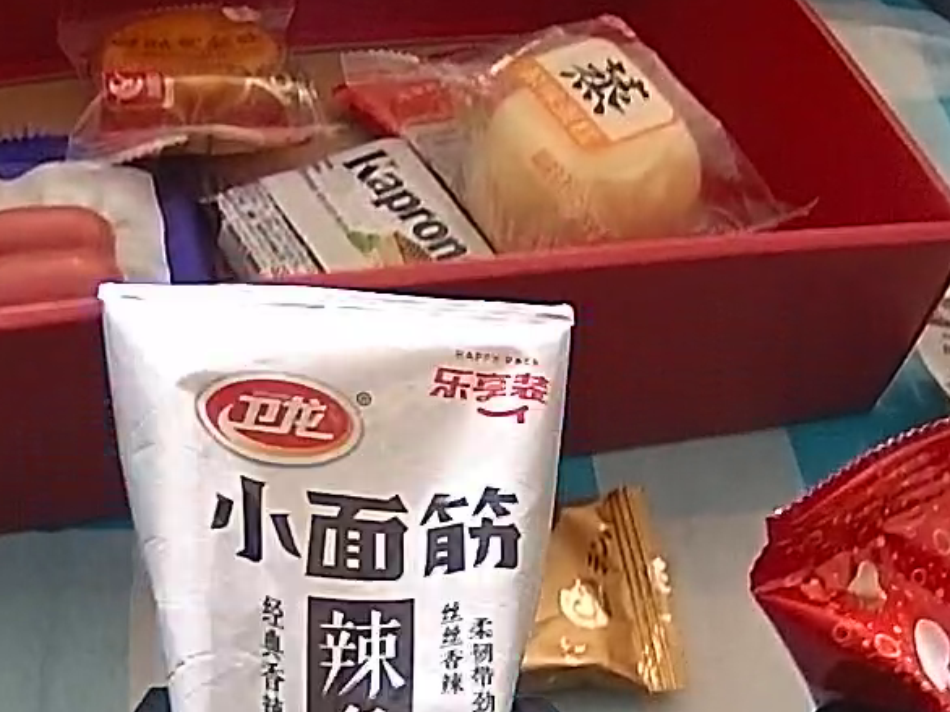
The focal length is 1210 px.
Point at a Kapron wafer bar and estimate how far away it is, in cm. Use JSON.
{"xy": [354, 229], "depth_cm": 30.1}
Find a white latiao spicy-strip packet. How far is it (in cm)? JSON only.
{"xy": [346, 594], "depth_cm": 14.6}
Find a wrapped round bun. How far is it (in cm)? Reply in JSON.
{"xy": [582, 141], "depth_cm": 27.6}
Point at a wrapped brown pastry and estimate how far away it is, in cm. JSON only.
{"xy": [192, 75], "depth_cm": 30.8}
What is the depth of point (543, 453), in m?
0.161
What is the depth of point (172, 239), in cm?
30.6
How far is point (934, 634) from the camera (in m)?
0.167
